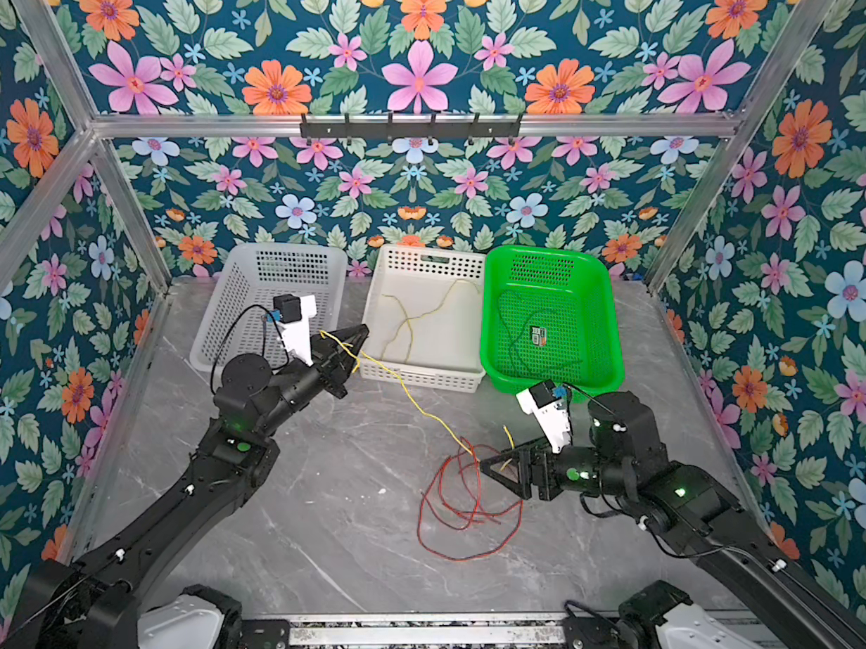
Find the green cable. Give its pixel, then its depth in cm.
(512, 344), 109.4 cm
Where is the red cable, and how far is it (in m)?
(435, 480), 0.914 m
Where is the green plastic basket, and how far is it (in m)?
(553, 315), 1.153 m
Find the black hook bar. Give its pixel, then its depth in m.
(346, 129), 0.931 m
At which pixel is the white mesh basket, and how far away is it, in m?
(242, 299), 1.148 m
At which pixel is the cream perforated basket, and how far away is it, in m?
(424, 314), 1.153 m
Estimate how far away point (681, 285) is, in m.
1.174
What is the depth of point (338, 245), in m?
1.178
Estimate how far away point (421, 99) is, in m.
0.926
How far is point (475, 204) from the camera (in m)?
1.111
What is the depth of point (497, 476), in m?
0.688
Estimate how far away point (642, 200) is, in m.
1.094
